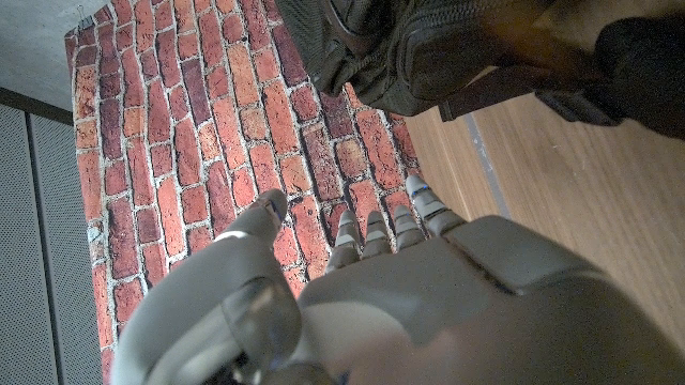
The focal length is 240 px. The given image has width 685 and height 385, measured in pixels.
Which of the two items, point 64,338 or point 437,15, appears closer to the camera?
point 437,15

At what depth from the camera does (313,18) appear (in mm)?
265

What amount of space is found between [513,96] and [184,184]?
683 millimetres

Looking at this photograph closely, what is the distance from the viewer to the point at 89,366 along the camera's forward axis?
1.048 metres

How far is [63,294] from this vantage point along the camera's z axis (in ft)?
3.449

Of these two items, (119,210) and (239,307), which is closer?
(239,307)

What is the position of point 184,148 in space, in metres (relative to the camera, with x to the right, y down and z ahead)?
(-0.407, -0.124, 0.636)

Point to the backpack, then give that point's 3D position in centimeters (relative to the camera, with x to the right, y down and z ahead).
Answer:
(429,54), at (4.7, -6.8, 12.2)

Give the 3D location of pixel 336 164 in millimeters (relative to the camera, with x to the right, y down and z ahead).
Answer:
(-1, -74, 554)

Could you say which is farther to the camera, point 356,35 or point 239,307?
point 356,35

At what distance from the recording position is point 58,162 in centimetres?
119.2

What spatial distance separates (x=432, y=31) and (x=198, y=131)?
680 millimetres

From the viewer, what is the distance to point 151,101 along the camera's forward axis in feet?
2.239

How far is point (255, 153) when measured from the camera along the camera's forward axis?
58.7cm

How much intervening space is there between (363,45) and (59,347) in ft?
5.159

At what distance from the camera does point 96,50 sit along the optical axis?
755 mm

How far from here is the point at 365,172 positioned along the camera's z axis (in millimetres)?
543

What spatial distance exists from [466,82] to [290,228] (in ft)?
1.490
